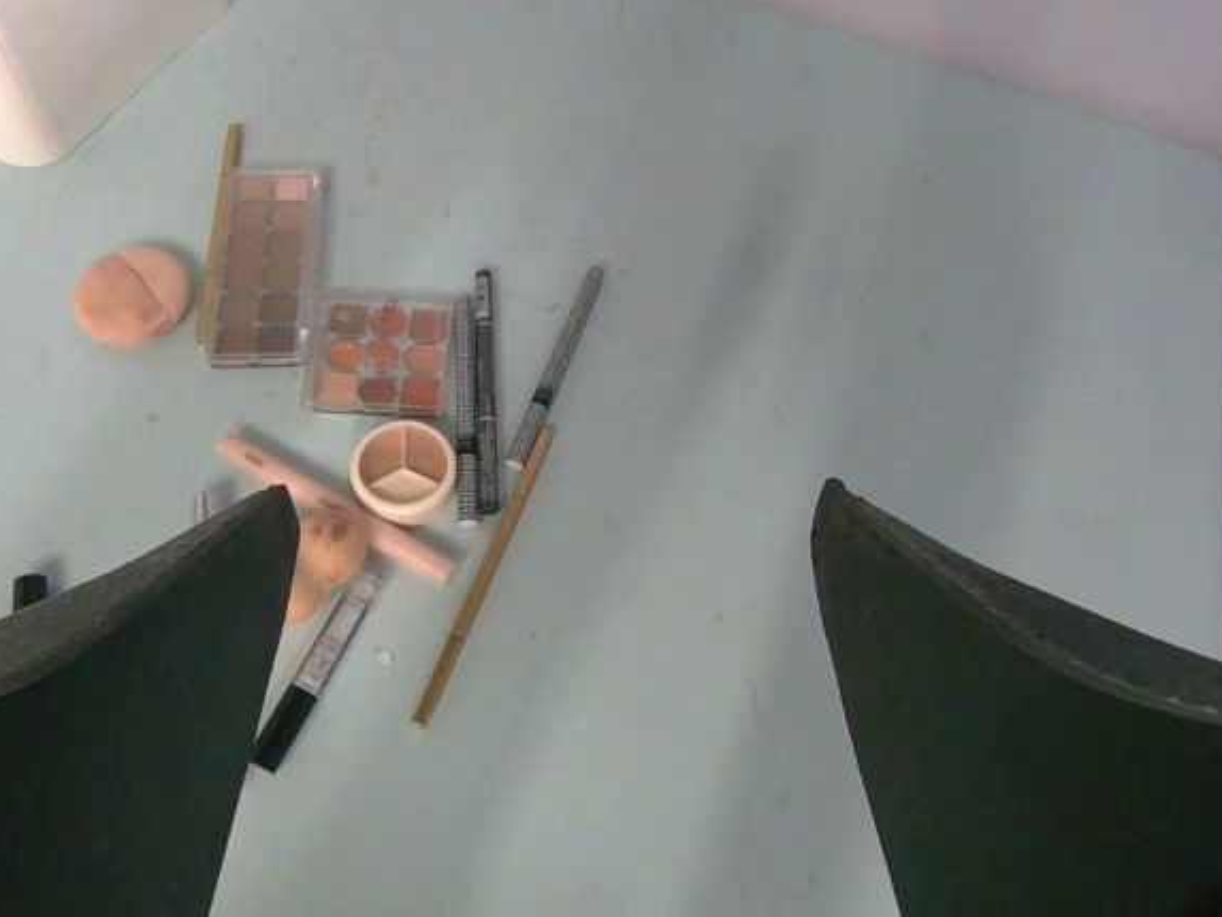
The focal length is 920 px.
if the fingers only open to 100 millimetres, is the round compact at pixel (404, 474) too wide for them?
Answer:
No.
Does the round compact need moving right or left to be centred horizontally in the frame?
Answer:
Right.
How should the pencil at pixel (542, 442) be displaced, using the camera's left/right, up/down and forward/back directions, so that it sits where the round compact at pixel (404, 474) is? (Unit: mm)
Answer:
Left by 65 millimetres, down by 14 millimetres, back by 23 millimetres.
